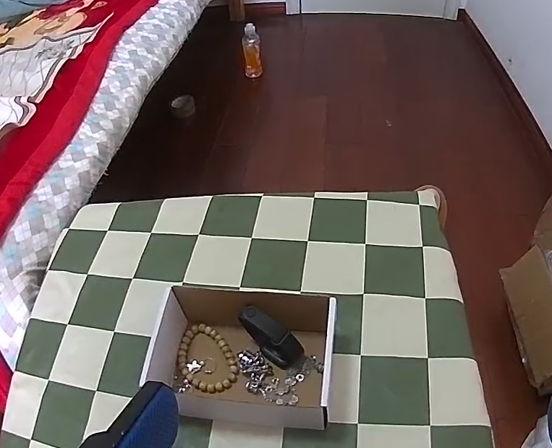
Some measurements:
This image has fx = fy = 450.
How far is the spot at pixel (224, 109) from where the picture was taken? 162.5 centimetres
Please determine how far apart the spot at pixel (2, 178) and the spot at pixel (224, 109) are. 104.8 centimetres
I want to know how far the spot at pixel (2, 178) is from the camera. 67.6 centimetres
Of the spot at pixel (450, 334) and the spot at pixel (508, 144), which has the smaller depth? the spot at pixel (450, 334)
